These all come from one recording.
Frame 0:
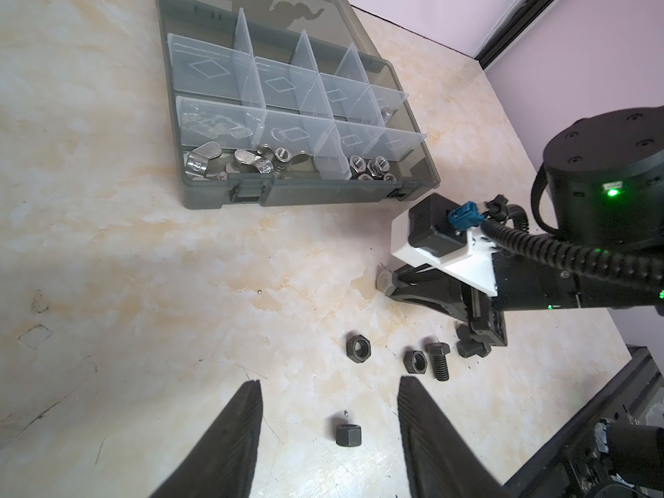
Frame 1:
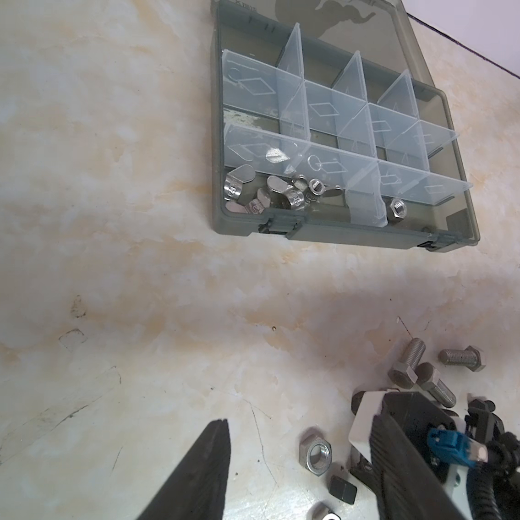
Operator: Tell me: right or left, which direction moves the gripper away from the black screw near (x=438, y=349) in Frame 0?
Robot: left
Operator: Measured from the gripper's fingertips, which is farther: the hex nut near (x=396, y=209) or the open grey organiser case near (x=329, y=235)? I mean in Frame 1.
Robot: hex nut
